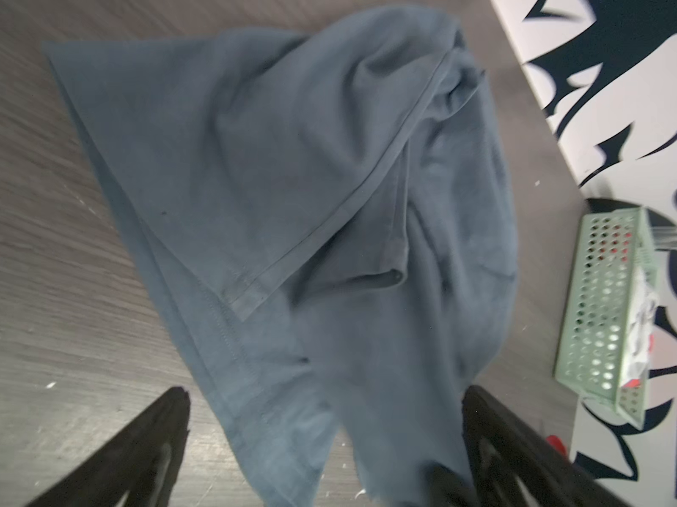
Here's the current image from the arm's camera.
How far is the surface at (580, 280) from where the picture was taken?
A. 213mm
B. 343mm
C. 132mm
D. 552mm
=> D.
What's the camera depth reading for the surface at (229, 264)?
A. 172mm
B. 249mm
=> A.
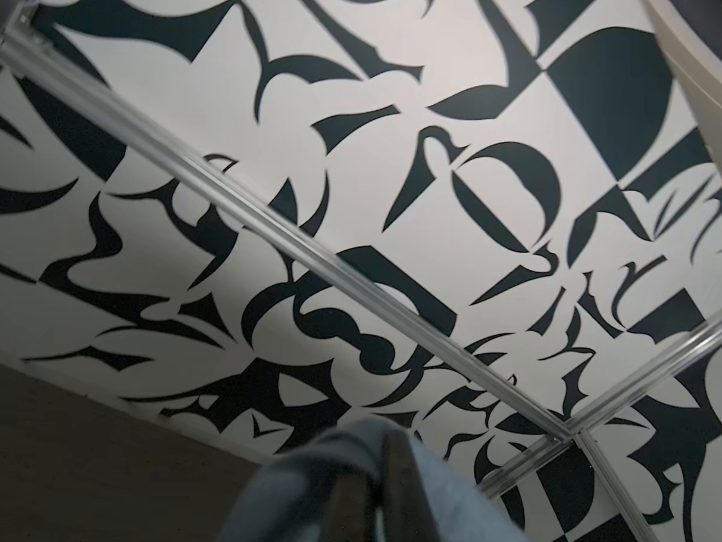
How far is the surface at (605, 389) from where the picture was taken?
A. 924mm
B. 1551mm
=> A.
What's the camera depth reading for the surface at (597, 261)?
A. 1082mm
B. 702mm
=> B.
